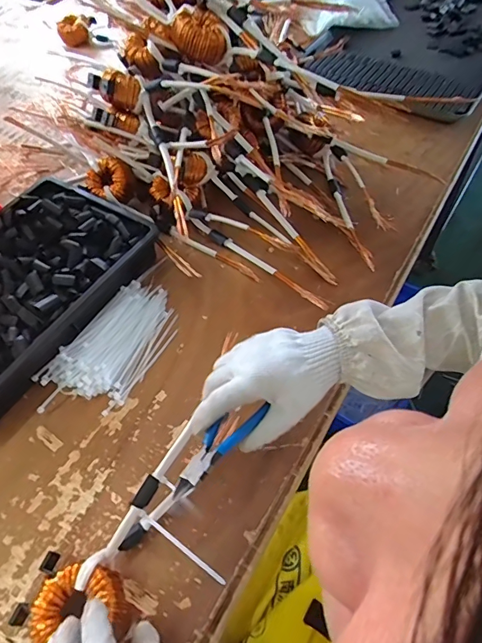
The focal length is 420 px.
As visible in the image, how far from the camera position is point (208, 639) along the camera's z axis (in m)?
0.414

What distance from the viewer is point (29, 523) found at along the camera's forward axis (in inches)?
18.24

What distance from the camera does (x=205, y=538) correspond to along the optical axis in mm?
448

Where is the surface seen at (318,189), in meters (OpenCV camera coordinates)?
(0.133, -0.226, 0.726)

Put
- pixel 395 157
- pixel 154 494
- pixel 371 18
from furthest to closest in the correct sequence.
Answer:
pixel 371 18 > pixel 395 157 > pixel 154 494

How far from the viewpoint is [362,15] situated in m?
0.995

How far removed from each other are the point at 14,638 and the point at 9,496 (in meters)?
0.136

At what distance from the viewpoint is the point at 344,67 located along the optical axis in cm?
89.8

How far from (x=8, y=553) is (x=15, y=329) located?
25.9cm

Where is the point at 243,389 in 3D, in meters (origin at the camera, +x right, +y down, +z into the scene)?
(0.003, 0.060, 0.377)

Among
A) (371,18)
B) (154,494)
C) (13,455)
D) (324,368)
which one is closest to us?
(324,368)

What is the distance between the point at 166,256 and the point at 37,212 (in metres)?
0.201

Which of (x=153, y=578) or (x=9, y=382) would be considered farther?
(x=9, y=382)

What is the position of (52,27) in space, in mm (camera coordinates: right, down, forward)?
(-504, -788, 1136)

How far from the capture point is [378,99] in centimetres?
63.0

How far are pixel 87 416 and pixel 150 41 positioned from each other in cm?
53.7

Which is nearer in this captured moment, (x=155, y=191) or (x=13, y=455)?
(x=13, y=455)

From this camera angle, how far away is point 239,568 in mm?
438

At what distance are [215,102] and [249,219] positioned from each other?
193 mm

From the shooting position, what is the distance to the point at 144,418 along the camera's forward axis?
524 mm

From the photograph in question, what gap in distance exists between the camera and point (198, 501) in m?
0.467

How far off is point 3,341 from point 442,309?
1.686 ft

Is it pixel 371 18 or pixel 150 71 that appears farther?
pixel 371 18
